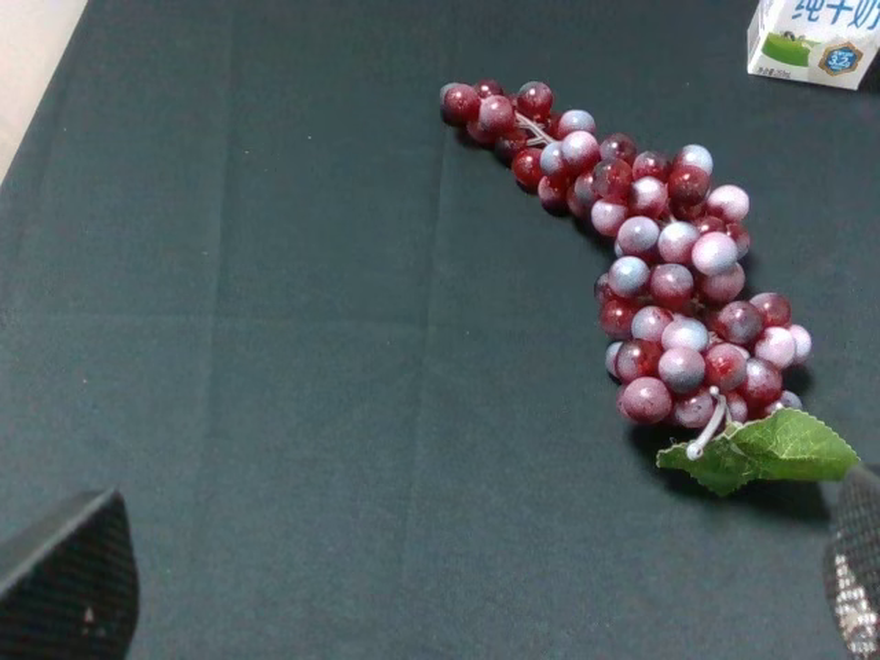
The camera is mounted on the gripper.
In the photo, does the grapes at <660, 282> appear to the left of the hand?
no
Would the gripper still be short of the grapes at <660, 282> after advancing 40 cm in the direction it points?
no
